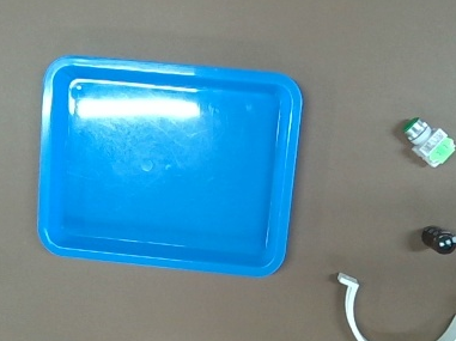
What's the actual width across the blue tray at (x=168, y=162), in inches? 13.1 in
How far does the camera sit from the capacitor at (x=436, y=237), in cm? 57.8 cm
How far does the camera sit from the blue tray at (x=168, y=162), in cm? 62.8 cm
